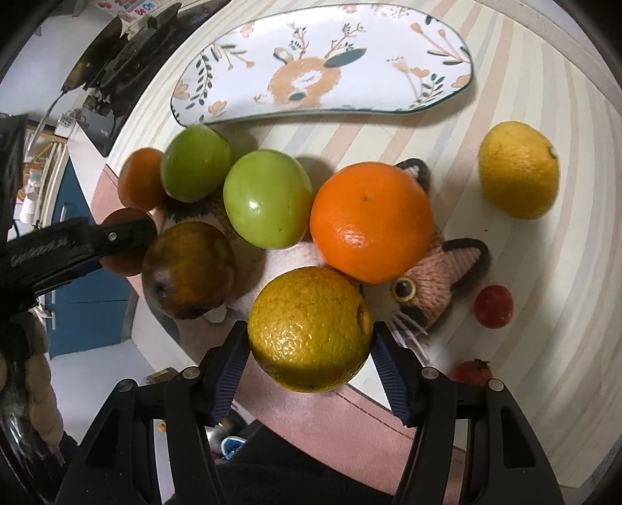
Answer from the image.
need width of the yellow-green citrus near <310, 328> Close to 5.5 cm.
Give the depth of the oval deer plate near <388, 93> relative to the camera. Its depth is about 13.3 cm.
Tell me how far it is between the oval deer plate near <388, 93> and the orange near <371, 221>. roughly 11.3 cm
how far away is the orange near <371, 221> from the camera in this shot It's 10.0 cm away.
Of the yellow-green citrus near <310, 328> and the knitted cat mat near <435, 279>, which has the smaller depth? The yellow-green citrus, it seems.
